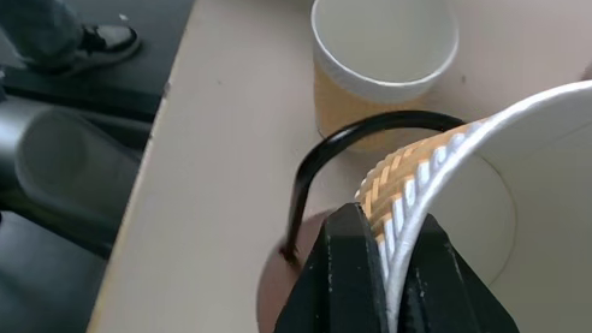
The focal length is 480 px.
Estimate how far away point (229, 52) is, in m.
0.315
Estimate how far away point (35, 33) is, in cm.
104.1
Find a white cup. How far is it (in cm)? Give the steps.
Pixel: (384, 29)
Endpoints: (315, 54), (456, 47)
Size in the image = √((456 − 315)² + (54 − 47)²) = 141 px
Actual size ≈ 6.9 cm
Depth = focal length × actual size / size in the image = 480 × 6.9 / 141 = 23.5 cm
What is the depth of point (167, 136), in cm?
28.3
